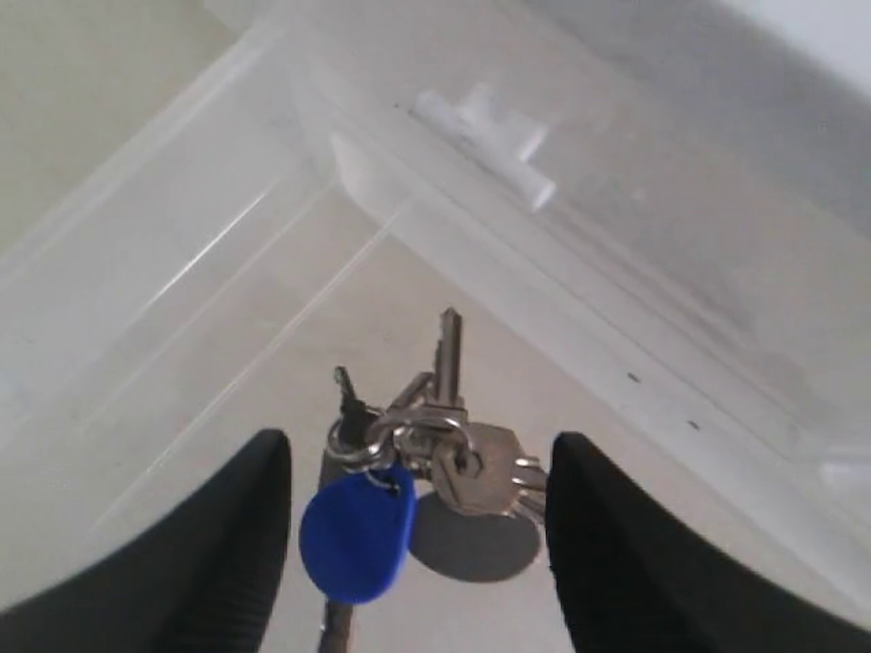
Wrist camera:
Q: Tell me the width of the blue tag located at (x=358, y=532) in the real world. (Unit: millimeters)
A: 29 mm
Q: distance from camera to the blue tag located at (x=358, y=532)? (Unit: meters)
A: 0.179 m
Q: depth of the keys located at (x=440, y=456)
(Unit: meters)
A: 0.187 m
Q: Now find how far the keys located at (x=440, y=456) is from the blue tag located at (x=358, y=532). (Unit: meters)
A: 0.029 m
